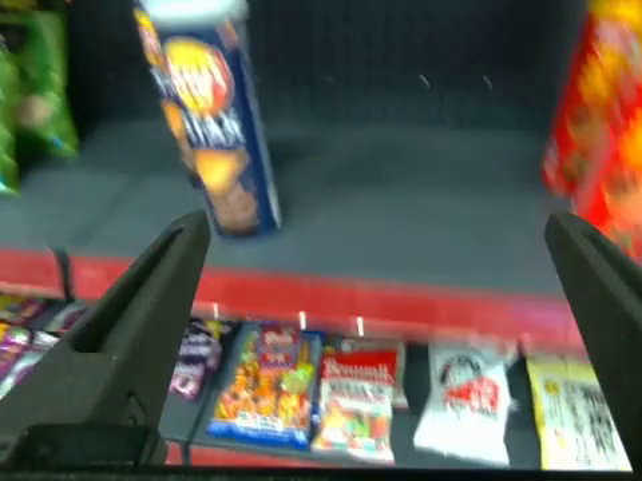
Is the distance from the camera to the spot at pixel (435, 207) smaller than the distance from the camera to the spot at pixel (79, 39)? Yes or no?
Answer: yes
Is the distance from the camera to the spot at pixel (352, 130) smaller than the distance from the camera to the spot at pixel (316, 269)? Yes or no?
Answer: no
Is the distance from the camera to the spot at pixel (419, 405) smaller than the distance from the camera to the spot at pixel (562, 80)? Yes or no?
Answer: no
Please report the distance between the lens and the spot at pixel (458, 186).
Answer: 476 mm
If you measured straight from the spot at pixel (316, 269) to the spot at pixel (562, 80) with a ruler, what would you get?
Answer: 399 mm
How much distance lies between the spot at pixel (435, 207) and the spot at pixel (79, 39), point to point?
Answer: 541 mm
